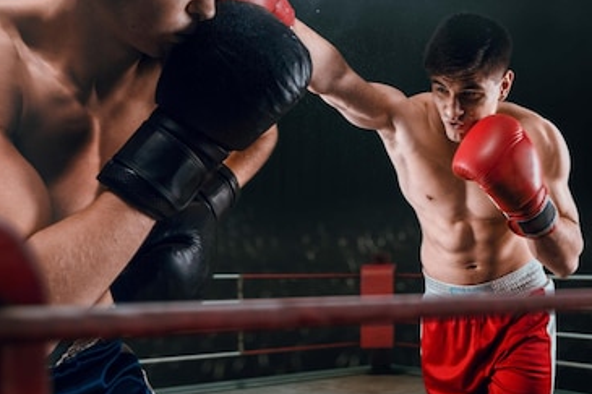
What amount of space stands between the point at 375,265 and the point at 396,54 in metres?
1.55

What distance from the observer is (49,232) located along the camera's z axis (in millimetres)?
1027

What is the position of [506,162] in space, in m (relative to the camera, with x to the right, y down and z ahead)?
(0.55, -0.09, 2.10)

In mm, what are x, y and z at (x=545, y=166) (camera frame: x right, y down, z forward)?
(800, -98, 2552)

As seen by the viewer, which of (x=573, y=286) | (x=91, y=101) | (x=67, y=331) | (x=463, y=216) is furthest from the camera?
(x=573, y=286)

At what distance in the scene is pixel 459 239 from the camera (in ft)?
7.94

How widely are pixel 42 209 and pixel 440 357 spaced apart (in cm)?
144

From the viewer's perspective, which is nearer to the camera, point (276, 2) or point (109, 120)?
point (109, 120)

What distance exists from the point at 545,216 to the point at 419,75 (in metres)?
3.77

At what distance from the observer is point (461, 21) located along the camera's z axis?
2.33 metres

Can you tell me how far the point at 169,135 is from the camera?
1100 mm

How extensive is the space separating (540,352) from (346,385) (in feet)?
10.6

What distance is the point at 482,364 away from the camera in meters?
2.21

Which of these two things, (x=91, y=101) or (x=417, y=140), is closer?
(x=91, y=101)

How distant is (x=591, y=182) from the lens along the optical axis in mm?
4885

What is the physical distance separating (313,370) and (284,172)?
140 cm

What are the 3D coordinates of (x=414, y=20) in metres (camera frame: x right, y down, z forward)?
(0.87, -1.29, 5.80)

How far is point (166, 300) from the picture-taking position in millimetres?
1269

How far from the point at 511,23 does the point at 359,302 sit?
16.5 feet

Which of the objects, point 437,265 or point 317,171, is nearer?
point 437,265

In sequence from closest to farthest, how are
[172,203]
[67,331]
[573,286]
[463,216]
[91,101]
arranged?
[67,331] < [172,203] < [91,101] < [463,216] < [573,286]

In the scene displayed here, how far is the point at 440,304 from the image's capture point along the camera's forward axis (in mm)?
667

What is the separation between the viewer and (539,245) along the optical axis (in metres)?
2.21
